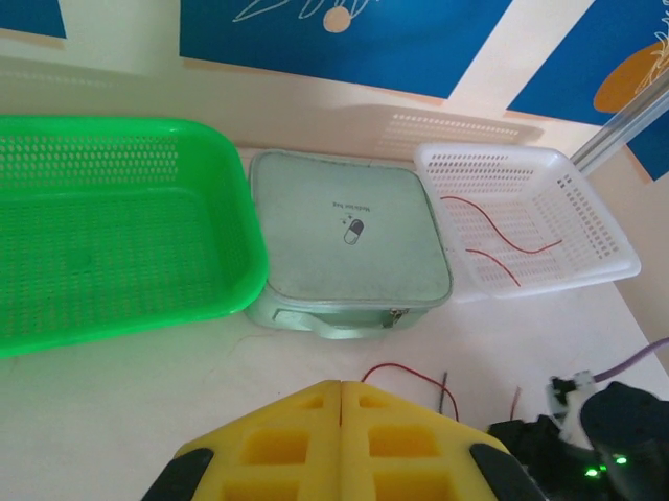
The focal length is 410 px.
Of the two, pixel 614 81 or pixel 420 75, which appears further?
pixel 614 81

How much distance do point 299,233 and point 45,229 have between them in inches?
11.64

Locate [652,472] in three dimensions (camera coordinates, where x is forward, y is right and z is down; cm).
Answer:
(27.6, 21.5, 15.0)

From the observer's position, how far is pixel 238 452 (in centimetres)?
6.3

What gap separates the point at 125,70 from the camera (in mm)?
524

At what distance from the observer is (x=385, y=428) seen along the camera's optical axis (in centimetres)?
7.1

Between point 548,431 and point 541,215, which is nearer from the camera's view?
point 548,431

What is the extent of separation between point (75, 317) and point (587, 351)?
0.72 m

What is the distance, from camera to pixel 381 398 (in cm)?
8.1

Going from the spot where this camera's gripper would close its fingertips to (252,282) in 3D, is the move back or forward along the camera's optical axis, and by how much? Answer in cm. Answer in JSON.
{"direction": "forward", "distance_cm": 33.3}

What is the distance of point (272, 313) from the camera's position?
1.528 feet

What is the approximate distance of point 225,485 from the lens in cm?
5.6

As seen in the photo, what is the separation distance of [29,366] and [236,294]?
8.49 inches

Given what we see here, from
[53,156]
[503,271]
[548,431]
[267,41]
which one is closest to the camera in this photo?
[548,431]

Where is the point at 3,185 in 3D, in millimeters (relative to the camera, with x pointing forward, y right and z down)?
(469, -382, -75)

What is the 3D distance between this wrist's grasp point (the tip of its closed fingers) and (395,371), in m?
0.46

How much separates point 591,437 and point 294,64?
53.7 centimetres

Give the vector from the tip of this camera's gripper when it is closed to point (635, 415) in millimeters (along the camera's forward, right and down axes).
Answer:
(197, 213, 84)

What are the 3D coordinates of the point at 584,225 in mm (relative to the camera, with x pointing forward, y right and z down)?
(712, 436, -42)

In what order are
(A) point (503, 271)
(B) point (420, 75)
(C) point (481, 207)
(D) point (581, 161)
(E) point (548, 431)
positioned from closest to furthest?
(E) point (548, 431), (B) point (420, 75), (A) point (503, 271), (C) point (481, 207), (D) point (581, 161)

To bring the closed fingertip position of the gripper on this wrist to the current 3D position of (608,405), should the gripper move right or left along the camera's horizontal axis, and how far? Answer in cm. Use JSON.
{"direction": "right", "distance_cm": 20.6}

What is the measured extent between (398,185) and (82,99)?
0.45 metres

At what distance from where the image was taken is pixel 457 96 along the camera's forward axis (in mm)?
677

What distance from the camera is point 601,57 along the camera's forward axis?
2.176 ft

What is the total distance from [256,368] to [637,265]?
0.60 meters

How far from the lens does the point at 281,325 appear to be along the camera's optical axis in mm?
492

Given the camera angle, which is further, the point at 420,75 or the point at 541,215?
the point at 541,215
